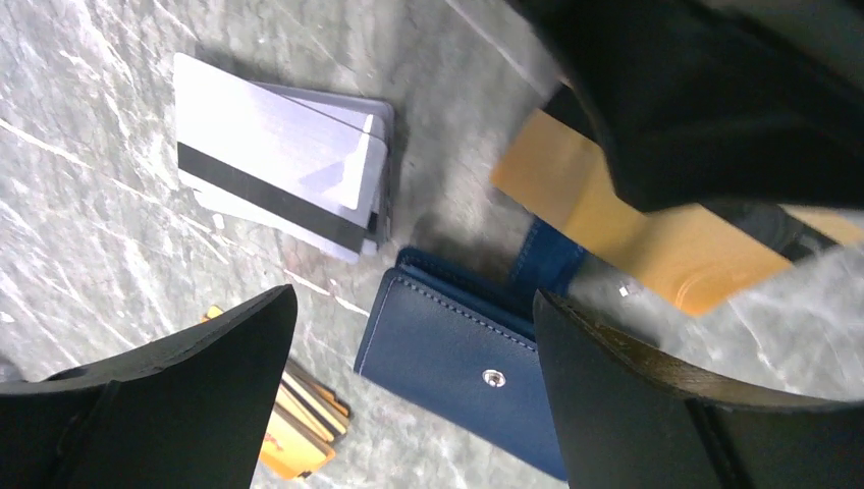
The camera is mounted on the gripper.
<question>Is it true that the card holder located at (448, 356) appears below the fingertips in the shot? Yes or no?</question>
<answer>Yes.</answer>
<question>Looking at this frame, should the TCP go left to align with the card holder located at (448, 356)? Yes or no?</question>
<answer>No.</answer>
